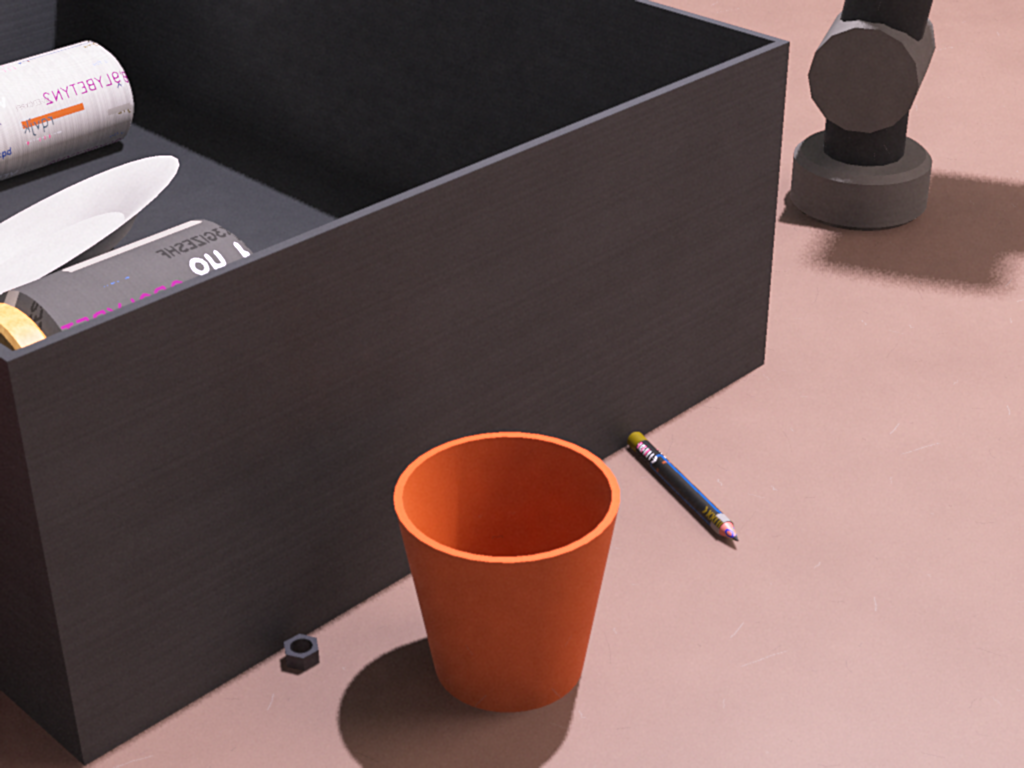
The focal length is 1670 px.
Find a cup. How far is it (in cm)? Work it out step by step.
Position in the image: (507, 604)
Edge pixels: (462, 700), (521, 433)
Apparent span = sqrt((521 - 462)**2 + (700 - 433)**2) = 273 px
Actual span ~ 10.4 cm
Distance = focal length * actual span / apparent span = 1670 * 10.4 / 273 = 63.6 cm
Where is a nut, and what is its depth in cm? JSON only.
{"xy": [301, 646], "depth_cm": 65.8}
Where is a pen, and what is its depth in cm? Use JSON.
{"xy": [682, 486], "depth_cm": 74.3}
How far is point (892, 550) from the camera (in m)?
0.713
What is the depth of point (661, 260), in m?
0.750
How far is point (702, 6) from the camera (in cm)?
132.6
